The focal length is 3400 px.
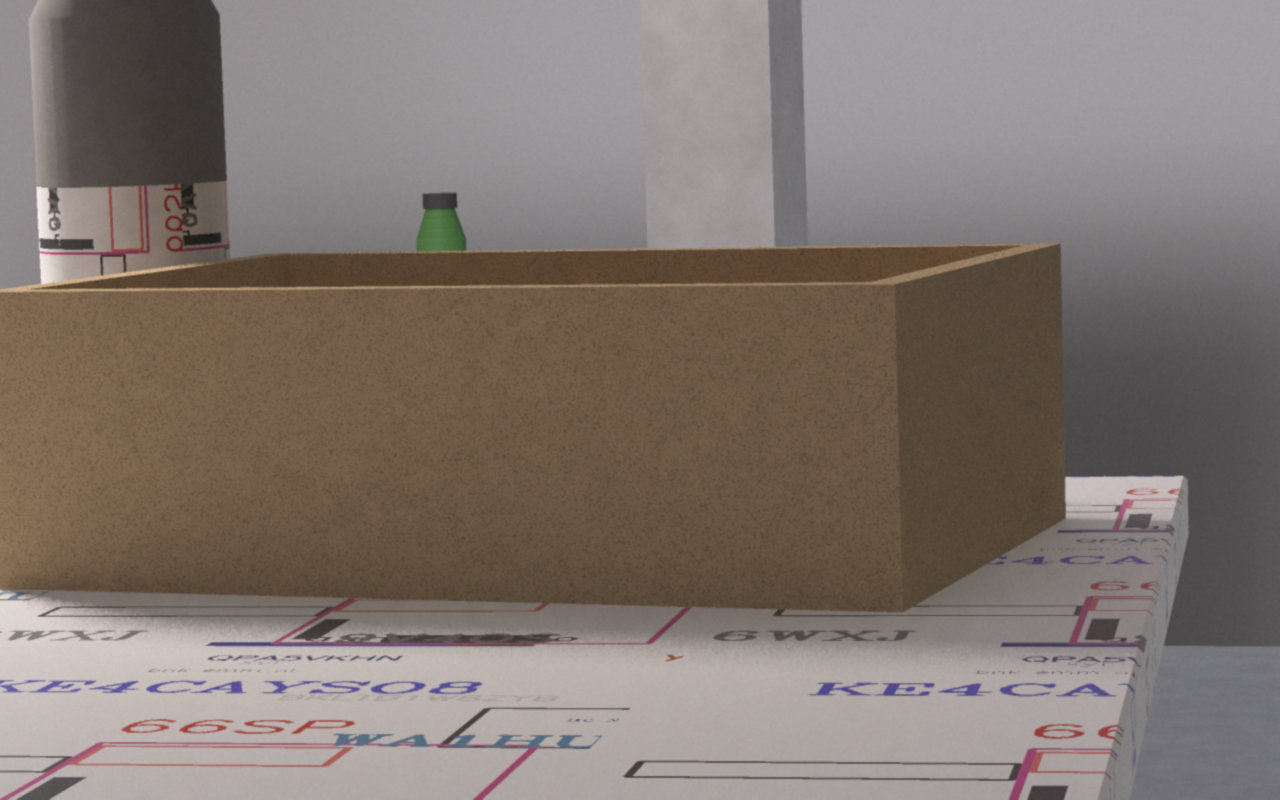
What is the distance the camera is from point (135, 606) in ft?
4.312

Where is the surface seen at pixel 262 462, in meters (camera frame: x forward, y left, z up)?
(1.326, 0.147, -0.024)

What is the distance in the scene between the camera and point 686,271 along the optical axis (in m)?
1.519

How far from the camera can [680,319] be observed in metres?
1.260

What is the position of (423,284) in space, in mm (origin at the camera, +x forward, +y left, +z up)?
(1565, 100, 53)

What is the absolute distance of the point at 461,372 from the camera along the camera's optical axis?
129.2cm

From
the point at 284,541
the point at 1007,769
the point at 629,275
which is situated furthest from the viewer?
the point at 629,275

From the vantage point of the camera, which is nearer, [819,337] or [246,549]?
[819,337]

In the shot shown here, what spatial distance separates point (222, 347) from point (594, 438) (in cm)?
15.8

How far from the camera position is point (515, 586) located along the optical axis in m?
1.294

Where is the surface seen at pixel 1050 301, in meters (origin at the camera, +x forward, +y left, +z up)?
(1.455, -0.176, 0.042)

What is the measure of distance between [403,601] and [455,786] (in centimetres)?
34.9

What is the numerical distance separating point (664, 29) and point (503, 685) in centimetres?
220.6

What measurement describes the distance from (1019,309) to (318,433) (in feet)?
0.980

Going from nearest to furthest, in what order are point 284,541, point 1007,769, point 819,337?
point 1007,769 < point 819,337 < point 284,541

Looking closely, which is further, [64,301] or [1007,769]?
[64,301]

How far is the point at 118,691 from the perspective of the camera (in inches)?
44.45

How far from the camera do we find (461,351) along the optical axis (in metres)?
1.292

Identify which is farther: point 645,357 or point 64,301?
point 64,301

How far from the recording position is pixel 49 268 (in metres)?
1.570

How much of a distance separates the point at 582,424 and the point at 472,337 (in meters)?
0.055

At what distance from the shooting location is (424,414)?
129.9 centimetres

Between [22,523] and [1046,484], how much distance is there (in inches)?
16.91
